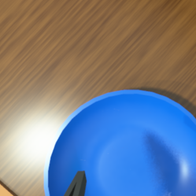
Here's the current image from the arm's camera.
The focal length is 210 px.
### In this picture, how far from the camera is the bowl at (134, 169)?
about 7.0 inches

### In this picture, how far from the camera is point (98, 0)?
about 7.7 inches

### In this picture, how far from the camera is point (17, 26)?
about 8.0 inches

### In this picture, how far from the camera is point (166, 19)?
about 7.4 inches

### In this picture, how far from the camera is point (60, 31)?
about 7.8 inches

### In this picture, how far from the camera is point (51, 66)?
about 7.7 inches

### Estimate the true distance between the bowl at (134, 169) and point (51, 66).
about 4.5 inches

